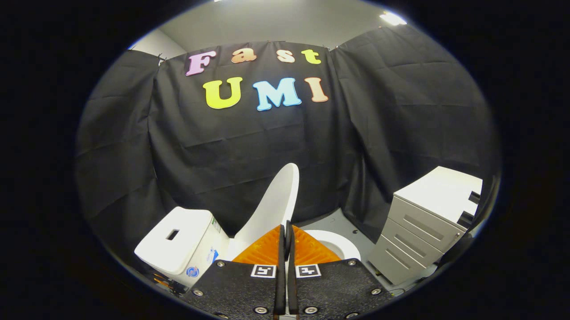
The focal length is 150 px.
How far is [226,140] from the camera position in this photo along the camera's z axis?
100.3cm

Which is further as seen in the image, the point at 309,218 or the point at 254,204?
the point at 309,218

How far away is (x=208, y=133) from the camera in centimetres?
94.9

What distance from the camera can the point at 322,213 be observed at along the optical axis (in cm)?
130.8

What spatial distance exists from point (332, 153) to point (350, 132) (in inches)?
10.87

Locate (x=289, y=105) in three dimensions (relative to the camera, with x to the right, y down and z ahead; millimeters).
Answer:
(2, -579, 1123)

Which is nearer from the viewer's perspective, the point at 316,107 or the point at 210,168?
the point at 210,168

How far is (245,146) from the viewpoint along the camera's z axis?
1052 millimetres

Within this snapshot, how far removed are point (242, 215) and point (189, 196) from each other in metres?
0.46

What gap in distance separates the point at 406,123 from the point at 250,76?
1.31m

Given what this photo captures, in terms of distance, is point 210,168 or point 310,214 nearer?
point 210,168

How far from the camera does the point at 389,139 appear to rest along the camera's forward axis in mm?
890

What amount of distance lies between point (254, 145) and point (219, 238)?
0.81 metres

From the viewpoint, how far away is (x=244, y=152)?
3.452ft

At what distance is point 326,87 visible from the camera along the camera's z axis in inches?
46.78

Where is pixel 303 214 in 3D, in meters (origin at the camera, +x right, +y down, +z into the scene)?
(0.133, 0.500, 1.241)

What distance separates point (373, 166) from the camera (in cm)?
103.4

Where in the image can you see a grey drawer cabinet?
(425, 226)
